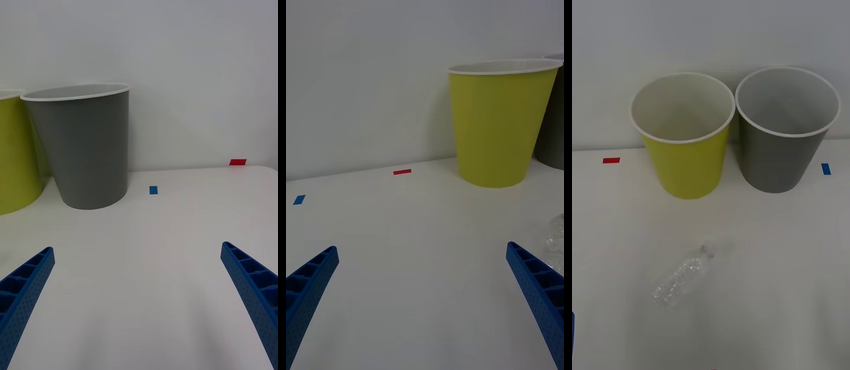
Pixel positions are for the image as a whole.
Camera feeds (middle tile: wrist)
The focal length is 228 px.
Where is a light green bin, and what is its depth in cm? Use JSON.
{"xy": [501, 118], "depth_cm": 40.0}
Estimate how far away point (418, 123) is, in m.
0.577
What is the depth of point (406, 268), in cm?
33.3
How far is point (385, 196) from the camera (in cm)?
50.3
